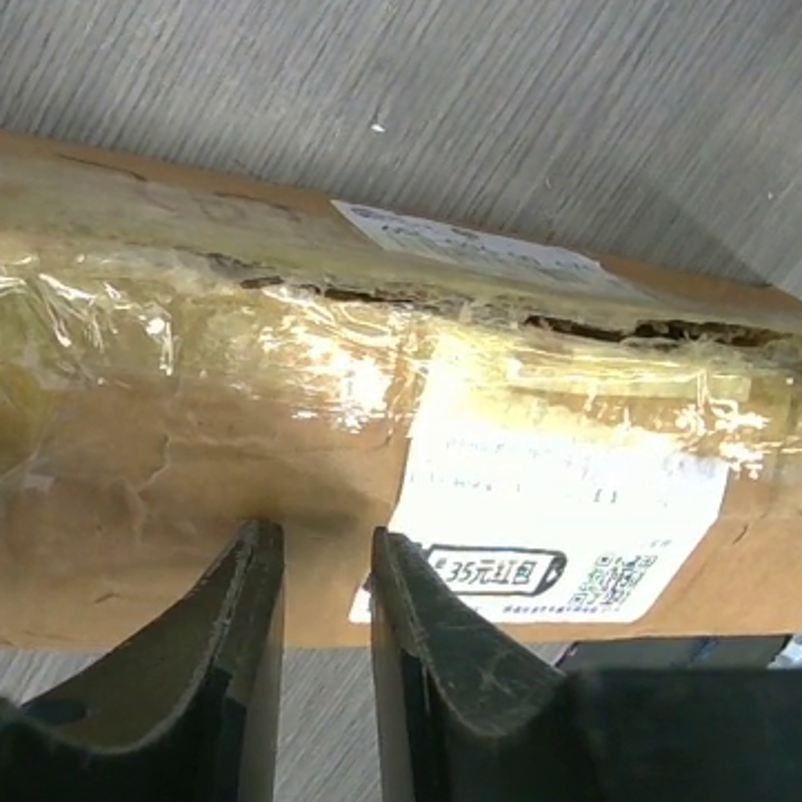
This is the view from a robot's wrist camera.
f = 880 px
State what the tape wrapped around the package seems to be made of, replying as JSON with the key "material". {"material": "plastic"}
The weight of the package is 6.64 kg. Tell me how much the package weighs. The package weighs 6.64 kg.
aligned with the express box at x=187, y=429 within 20 mm? Answer in JSON. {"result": false}
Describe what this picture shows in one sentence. A worn brown package wrapped in clear tape, with white labels stuck on it, lies on a grey streaked surface in front of two dark gripper fingers.
